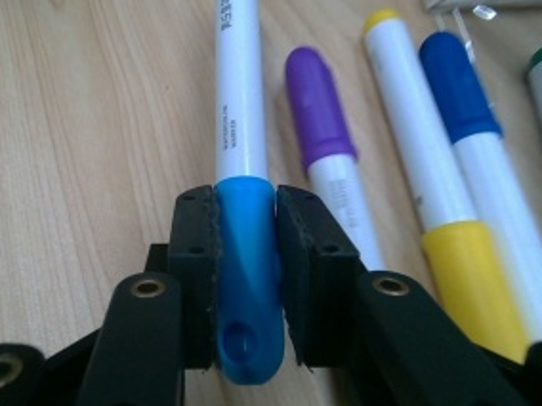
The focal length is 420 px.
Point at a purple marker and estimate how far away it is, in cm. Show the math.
Pixel: (323, 134)
Endpoints: (306, 167), (356, 155)
Apparent size = √((356 − 306)² + (167 − 155)²) = 51 px
Physical size ≈ 1.5 cm
Depth = focal length × physical size ÷ apparent size = 420 × 1.5 ÷ 51 = 12.4 cm
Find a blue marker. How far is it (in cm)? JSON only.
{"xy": [249, 305], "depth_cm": 8.4}
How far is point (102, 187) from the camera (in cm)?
13.3
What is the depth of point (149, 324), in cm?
5.9
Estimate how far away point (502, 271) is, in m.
0.111
